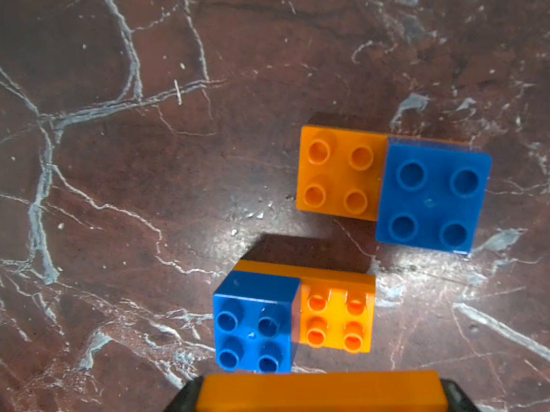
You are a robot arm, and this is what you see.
Depth reading at the spot at (532, 201)? approx. 12.2 cm
how far away is the spot at (528, 74) from the camera in this shot approx. 11.1 cm
Range to the spot at (186, 291)? approx. 17.7 cm
Distance from camera: which is greater, the spot at (293, 48) or the spot at (99, 212)? the spot at (99, 212)
For this image, determine the depth of the spot at (169, 322). approx. 18.5 cm
what depth is the spot at (42, 140) at approx. 17.4 cm
